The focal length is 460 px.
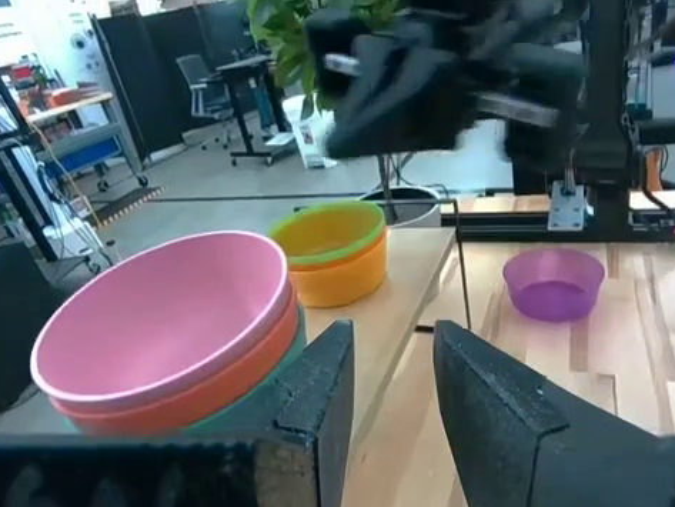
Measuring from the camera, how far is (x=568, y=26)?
13.22 inches

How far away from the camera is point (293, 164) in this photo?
4.549m

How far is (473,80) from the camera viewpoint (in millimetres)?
253

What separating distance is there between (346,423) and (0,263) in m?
2.728

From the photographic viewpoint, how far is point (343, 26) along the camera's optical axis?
29.8 cm

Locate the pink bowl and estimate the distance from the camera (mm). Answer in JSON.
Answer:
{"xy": [170, 326], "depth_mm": 329}

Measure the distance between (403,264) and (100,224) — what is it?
4272mm

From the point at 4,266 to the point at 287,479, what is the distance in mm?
2774

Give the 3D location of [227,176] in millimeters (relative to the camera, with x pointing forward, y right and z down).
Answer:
(4718, -1106, -777)

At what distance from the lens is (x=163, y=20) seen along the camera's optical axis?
5.062 m

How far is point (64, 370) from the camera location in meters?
0.268

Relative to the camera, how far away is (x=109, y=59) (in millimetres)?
4759

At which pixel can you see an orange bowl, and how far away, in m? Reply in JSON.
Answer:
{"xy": [337, 276], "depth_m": 0.397}

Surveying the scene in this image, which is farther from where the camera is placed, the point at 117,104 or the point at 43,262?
the point at 117,104

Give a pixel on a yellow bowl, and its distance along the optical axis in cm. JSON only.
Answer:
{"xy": [326, 224], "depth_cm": 49.0}

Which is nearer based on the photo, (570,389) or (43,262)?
(570,389)

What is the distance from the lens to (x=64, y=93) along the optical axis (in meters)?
4.145

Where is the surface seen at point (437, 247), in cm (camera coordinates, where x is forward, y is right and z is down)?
(47.4, 10.3, -0.6)

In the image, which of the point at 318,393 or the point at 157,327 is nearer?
the point at 318,393

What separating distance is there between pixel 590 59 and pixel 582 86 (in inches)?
16.58
